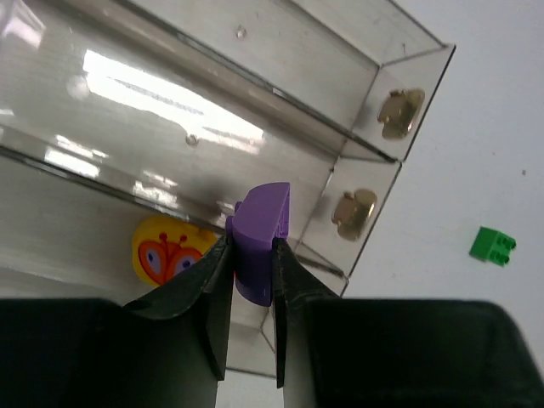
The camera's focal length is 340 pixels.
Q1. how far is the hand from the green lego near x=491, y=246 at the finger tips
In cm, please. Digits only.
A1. 29.7

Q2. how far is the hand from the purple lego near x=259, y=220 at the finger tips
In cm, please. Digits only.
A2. 1.5

